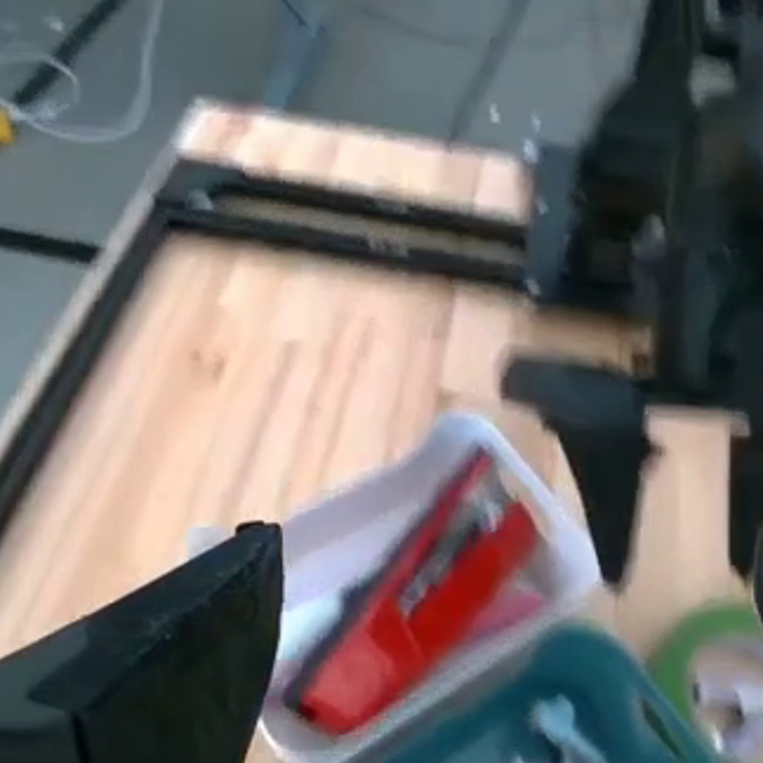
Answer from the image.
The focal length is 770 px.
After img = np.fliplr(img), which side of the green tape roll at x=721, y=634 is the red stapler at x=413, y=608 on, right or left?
right
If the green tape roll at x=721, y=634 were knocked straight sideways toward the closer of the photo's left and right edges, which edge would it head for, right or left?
right
